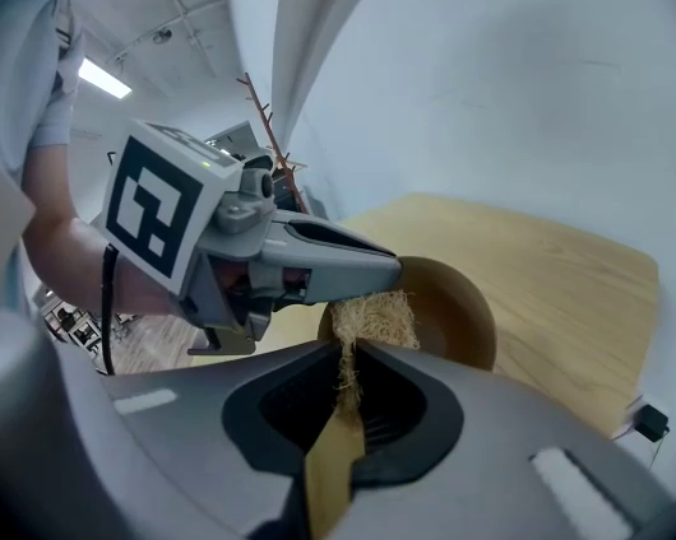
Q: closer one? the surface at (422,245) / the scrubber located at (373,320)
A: The scrubber located at (373,320).
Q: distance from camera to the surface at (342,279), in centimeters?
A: About 12.2 cm.
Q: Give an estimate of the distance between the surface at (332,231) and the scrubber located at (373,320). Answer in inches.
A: About 3.1 in.
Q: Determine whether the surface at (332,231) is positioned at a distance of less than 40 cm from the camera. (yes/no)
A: Yes.
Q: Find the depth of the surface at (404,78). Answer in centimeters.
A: About 29.6 cm.
